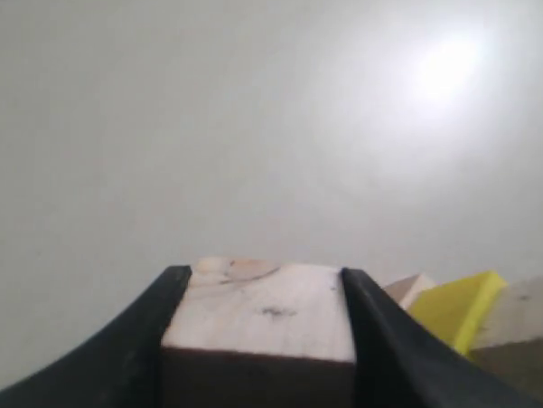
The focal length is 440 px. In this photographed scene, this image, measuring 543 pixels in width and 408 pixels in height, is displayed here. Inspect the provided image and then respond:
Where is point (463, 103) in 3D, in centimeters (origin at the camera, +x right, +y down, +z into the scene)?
(24.0, -12.6, 56.1)

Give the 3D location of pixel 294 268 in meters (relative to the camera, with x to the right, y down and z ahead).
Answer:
(0.006, 0.016, 0.114)

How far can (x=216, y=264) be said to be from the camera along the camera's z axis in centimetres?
11.5

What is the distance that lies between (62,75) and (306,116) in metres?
0.224

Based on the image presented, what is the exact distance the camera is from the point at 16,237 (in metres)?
0.298

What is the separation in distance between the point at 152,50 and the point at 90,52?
5.3 centimetres

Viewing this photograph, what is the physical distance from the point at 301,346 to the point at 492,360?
17.3 centimetres

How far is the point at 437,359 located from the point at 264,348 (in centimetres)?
2.9

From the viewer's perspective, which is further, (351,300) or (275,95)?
(275,95)

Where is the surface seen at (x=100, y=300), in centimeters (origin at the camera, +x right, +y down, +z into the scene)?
(-11.5, 6.5, 30.4)

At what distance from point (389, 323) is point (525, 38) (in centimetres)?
76.3

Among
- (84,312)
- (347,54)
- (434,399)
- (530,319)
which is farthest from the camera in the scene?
(347,54)

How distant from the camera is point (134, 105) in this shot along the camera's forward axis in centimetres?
37.0

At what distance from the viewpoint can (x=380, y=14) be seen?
22.07 inches

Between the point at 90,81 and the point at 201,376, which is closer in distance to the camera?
the point at 201,376

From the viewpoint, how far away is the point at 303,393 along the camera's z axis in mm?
65

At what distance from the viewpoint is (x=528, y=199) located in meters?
0.540

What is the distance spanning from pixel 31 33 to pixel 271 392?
0.377 meters

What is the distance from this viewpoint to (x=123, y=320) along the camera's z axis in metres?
0.084

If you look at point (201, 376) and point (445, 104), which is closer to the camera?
point (201, 376)

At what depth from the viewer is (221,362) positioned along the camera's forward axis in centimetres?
7.7

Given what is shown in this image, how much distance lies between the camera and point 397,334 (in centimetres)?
8.2

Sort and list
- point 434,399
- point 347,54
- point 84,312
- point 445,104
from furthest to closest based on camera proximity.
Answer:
point 445,104, point 347,54, point 84,312, point 434,399
